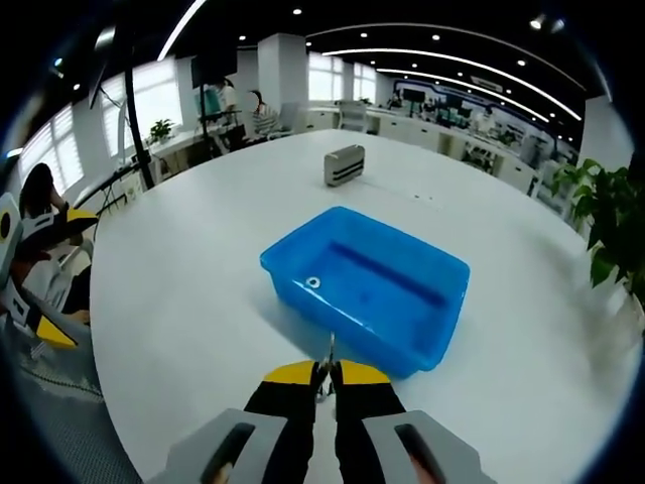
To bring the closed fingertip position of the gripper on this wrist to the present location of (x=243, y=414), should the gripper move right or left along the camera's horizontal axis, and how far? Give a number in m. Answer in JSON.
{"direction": "left", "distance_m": 0.030}

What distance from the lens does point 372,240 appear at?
0.771 feet

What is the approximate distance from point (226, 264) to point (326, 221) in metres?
0.135

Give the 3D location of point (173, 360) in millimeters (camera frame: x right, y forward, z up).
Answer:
(-147, 151, -101)

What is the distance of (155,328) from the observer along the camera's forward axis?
0.565 feet

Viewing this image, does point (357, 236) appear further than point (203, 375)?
Yes

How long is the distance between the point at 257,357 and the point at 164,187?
60.6cm

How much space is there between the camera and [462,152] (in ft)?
10.172

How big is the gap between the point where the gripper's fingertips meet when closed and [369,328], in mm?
30

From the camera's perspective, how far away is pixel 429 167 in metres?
0.560

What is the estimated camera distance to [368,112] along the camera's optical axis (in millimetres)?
2338

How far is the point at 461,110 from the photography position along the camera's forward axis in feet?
10.662

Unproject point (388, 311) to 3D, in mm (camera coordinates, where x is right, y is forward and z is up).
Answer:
(63, 201, -54)

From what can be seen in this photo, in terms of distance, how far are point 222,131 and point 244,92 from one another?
2.712 metres

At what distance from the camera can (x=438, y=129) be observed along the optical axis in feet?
5.924

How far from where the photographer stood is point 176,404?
0.119 m

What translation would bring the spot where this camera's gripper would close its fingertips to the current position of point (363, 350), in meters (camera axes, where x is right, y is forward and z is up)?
(0.026, 0.032, -0.013)

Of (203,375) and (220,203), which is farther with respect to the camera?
(220,203)

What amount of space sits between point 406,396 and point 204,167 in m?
0.747

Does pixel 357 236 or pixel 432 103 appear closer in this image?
pixel 357 236

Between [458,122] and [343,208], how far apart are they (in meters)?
5.527

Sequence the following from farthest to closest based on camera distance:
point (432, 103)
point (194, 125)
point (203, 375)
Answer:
point (432, 103) > point (194, 125) > point (203, 375)

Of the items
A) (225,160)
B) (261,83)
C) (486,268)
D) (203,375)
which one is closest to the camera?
(203,375)

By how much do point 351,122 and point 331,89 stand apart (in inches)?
137.88

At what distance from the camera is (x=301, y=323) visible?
19.3 cm

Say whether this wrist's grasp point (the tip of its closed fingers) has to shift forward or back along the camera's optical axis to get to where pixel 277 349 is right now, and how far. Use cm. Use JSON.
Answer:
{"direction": "forward", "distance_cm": 4.7}

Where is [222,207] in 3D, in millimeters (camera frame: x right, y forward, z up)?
(-193, 359, 94)
